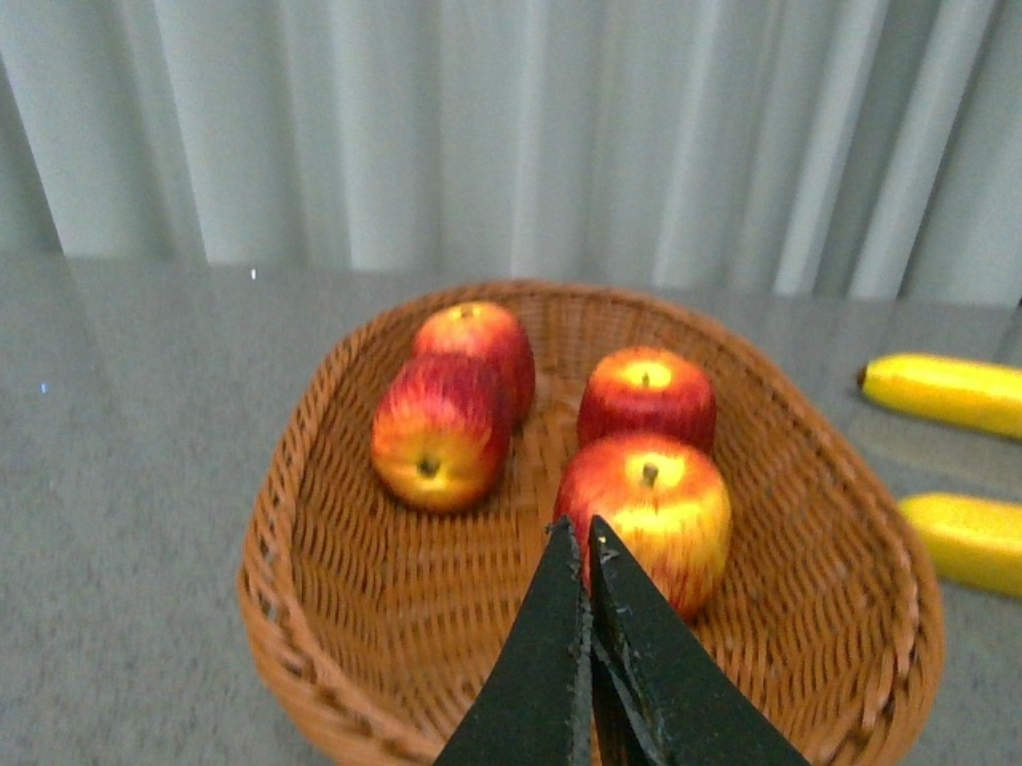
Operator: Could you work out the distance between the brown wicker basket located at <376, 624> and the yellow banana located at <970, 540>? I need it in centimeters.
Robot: 26.1 cm.
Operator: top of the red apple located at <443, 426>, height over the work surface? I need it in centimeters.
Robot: 8.0 cm.
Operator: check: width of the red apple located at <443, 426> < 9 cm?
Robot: Yes.
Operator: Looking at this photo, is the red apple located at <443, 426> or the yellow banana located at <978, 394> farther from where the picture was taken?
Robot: The yellow banana.
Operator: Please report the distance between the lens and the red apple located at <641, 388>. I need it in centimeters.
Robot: 29.7 cm.
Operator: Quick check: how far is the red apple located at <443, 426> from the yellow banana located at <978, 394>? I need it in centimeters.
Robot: 34.7 cm.
